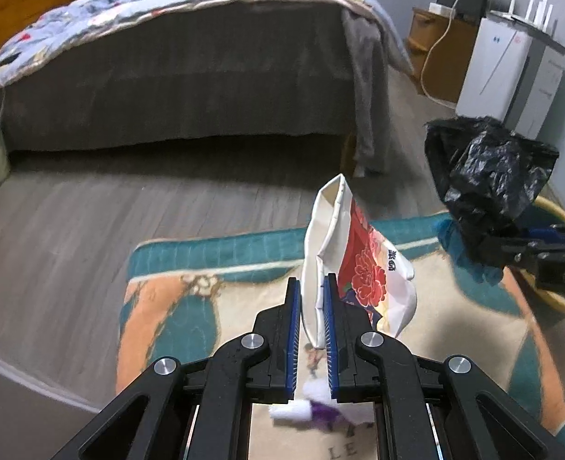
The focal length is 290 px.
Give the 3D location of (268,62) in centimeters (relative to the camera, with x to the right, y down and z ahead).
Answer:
(-4.2, -39.2, 58.9)

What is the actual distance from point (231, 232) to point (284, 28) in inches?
19.67

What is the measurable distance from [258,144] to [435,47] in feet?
3.602

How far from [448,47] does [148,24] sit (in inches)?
54.74

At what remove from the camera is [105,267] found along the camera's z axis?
1.973 ft

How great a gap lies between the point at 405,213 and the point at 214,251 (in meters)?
0.564

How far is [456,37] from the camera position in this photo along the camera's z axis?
1015mm

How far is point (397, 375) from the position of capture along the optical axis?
0.061 m

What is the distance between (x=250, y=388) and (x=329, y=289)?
55 mm

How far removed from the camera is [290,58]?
0.576 meters

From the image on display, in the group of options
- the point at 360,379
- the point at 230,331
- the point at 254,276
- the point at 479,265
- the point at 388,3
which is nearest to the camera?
the point at 360,379

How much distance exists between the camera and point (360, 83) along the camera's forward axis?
0.544m

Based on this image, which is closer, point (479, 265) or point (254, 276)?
point (479, 265)

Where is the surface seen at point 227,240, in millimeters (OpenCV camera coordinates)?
(-70, 13, 356)

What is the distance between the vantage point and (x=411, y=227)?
36.4 centimetres

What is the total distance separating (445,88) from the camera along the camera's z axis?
125.4 centimetres

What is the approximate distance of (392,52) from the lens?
58.0cm

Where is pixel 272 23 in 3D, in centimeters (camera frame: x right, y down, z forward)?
(-3.7, -47.3, 53.3)

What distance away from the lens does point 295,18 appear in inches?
20.43

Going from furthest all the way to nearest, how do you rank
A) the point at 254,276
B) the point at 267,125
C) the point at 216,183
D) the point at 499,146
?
the point at 216,183 > the point at 267,125 > the point at 254,276 > the point at 499,146

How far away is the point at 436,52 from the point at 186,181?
1.366 metres

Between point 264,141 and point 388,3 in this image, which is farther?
point 388,3

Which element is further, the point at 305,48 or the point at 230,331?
the point at 305,48
